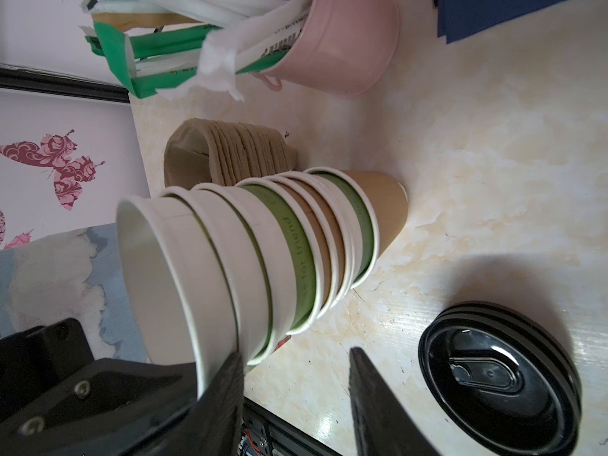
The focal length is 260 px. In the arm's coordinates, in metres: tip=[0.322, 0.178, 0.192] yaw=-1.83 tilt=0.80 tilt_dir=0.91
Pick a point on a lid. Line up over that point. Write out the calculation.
Lid: at (499, 372)
Going straight down, the gripper lands at: (442, 252)
Offset right in the image ≈ 0.051 m
Offset up in the image ≈ -0.067 m
Image right, in the arm's axes = (cos(yaw), sin(yaw)) = (cos(-1.83), sin(-1.83)) = (-0.256, -0.967)
Image up, in the arm's axes = (-sin(yaw), cos(yaw)) = (0.967, -0.256)
Move = offset right × image right + offset up × image up = 0.051 × (-0.256, -0.967) + (-0.067) × (0.967, -0.256) = (-0.078, -0.032) m
New position = tip + move = (0.322, 0.178) + (-0.078, -0.032) = (0.244, 0.146) m
Length of the move = √((-0.078)² + (-0.032)²) = 0.084 m
Lined up before moving (within 0.02 m)? 0.084 ≥ 0.02, so no
